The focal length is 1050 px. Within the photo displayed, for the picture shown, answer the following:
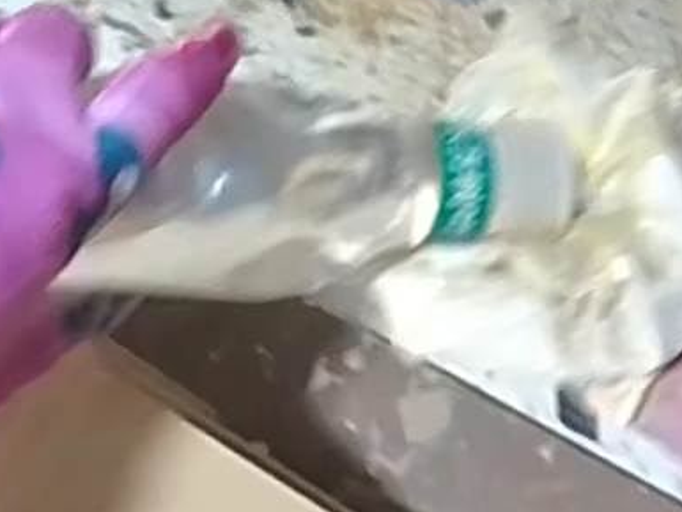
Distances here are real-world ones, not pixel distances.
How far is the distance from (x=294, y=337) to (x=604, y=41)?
22.7 cm

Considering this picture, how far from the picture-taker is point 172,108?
10.89 inches

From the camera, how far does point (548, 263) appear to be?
32.5 centimetres

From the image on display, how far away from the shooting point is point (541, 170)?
0.33 m

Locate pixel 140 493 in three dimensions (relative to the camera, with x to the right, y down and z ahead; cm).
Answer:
(-5.8, 7.1, 35.3)

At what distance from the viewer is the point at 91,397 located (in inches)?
13.93

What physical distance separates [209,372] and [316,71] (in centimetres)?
16.8

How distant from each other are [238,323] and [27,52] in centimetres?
23.9

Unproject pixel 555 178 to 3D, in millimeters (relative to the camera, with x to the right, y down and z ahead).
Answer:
(69, -25, 330)

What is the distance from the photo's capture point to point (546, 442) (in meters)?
0.45

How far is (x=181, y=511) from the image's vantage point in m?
0.36

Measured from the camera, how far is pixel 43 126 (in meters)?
0.26

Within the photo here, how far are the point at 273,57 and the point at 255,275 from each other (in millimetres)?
270

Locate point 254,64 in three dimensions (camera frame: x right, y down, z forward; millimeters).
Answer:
(-44, -102, 564)

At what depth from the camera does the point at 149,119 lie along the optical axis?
26.9 cm

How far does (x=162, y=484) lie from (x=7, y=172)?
0.14 meters

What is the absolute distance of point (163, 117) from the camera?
0.27 meters
